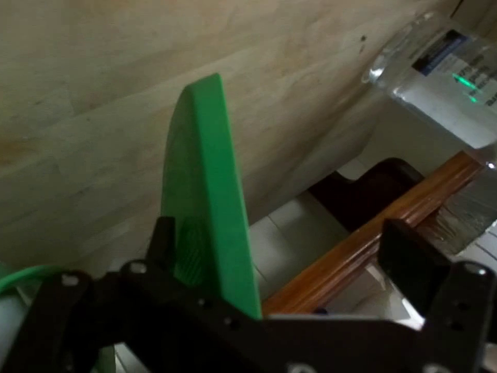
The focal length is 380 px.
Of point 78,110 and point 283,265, point 283,265 is higher.
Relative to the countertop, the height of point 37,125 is 0.000 metres.
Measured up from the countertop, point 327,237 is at 0.074 metres.
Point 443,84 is 0.073 metres above the countertop.
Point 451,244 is 0.197 metres above the countertop.
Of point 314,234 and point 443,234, point 443,234 is higher.
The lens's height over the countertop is 0.165 metres.
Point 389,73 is 0.020 metres above the countertop.
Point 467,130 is 0.119 metres above the countertop.
